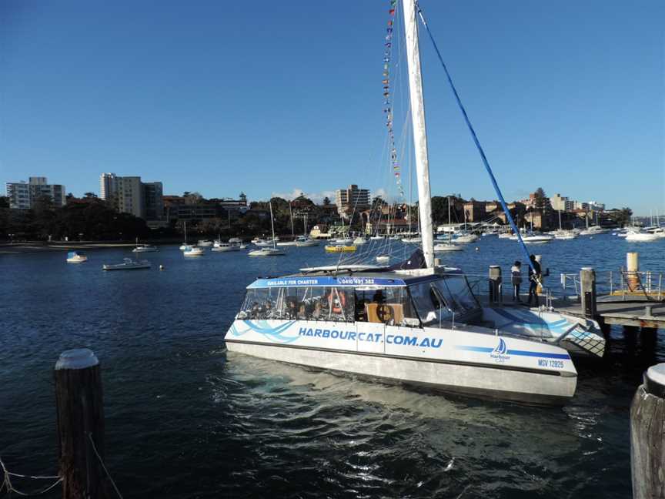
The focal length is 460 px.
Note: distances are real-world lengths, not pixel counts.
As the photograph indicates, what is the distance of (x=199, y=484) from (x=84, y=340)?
1777cm

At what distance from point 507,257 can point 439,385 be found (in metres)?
71.0

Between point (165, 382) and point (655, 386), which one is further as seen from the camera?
point (165, 382)

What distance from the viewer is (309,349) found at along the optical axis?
1542 cm

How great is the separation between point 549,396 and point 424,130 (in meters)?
9.75

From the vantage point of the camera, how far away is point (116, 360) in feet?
63.2

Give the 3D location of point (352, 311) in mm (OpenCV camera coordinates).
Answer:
(655, 1990, 14750)

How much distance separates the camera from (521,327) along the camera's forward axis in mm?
14984

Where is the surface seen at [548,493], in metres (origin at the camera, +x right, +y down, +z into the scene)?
(3.98, 4.49, 8.46)

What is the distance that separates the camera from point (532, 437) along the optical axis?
10.5 metres

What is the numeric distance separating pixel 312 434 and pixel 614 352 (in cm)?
1319

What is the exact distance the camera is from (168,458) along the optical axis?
10242 mm

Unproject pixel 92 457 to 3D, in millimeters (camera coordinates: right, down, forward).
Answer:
(-3167, 2740, 6066)

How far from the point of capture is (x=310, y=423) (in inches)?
466

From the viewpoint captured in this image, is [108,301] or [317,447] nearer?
[317,447]

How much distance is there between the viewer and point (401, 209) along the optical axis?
29172 millimetres

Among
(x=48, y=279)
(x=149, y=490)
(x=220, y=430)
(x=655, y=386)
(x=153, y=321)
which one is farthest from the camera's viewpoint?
(x=48, y=279)

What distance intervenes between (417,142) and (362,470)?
11.4 metres

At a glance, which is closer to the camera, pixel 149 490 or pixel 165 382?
pixel 149 490

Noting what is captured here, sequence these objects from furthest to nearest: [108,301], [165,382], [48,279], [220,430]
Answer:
[48,279], [108,301], [165,382], [220,430]

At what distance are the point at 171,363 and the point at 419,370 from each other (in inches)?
403

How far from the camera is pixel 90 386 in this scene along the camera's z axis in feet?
19.7

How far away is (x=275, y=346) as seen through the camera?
16.4 metres
